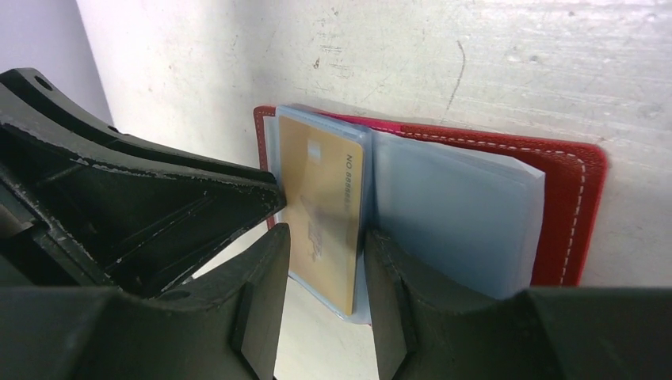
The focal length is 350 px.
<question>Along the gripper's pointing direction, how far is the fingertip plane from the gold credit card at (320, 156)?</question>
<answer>~2.5 cm</answer>
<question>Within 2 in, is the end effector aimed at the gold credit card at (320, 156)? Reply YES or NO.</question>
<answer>YES</answer>
